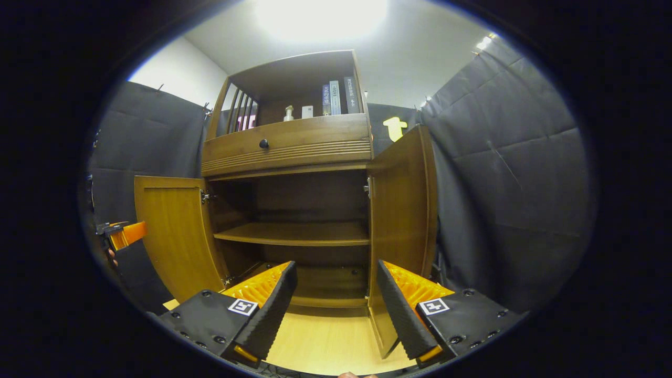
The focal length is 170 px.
**Compute the depth of the point at (461, 250) in camera coordinates. (Unit: m) Tell me briefly.**
Looks like 0.725m.

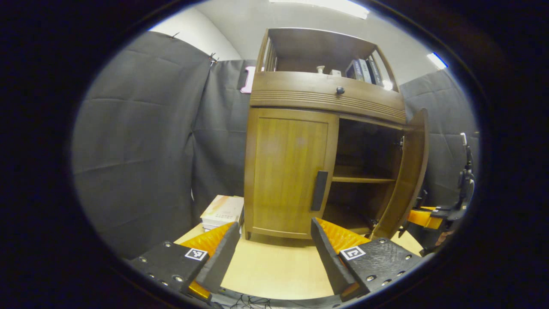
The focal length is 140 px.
**Compute the depth of the wooden shoe cabinet near (325, 92) in camera coordinates. (Unit: m) Tell me briefly.**
Looks like 0.381m.

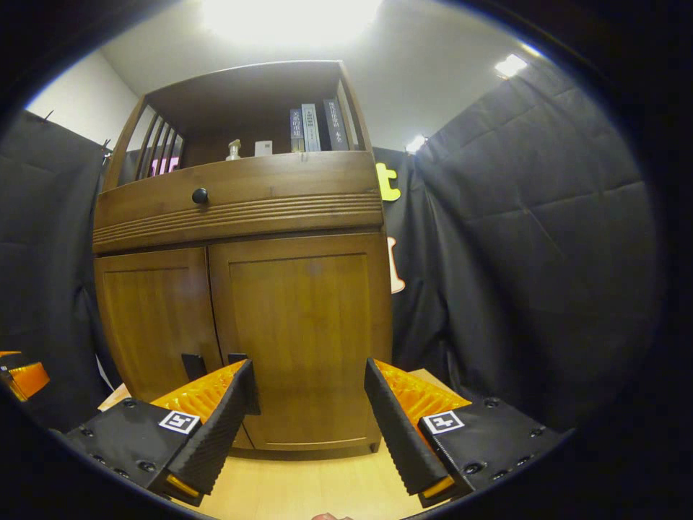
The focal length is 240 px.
**Compute the depth of the small bottle near (234, 150) in camera coordinates. (Unit: m) Tell me briefly.**
Looks like 0.506m.

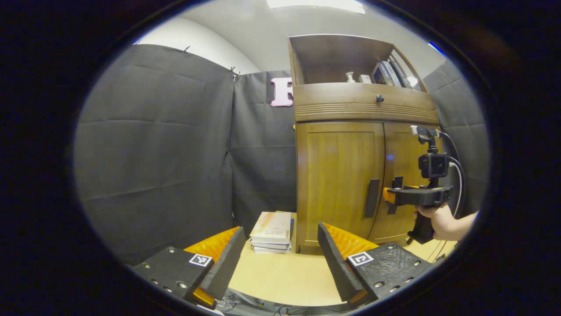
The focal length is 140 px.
**Compute the depth of the brown wooden double-door shoe cabinet near (359, 171) in camera coordinates. (Unit: m) Tell me briefly.**
Looks like 0.397m.

